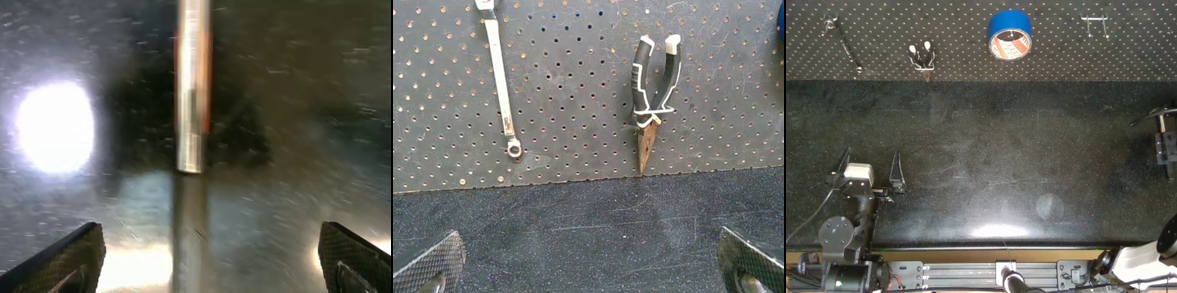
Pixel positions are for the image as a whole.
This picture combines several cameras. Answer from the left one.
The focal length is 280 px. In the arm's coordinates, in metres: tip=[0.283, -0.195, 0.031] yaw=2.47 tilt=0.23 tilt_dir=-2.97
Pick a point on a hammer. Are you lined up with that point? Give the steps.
Hammer: at (190, 78)
Where the gripper would land: (206, 201)
Gap right in the picture ≈ -0.006 m
Gap up in the picture ≈ 0.050 m
Picture right, in the arm's axes = (cos(yaw), sin(yaw)) = (cos(2.47), sin(2.47)) = (-0.783, 0.622)
Picture up, in the arm's axes = (-sin(yaw), cos(yaw)) = (-0.622, -0.783)
Move = gap right × picture right + gap up × picture up = -0.006 × (-0.783, 0.622) + 0.050 × (-0.622, -0.783) = (-0.026, -0.043) m
New position = tip + move = (0.283, -0.195) + (-0.026, -0.043) = (0.257, -0.238) m
Distance to move = √((-0.026)² + (-0.043)²) = 0.050 m
Lined up (within 0.02 m)? 0.050 ≥ 0.02, so no
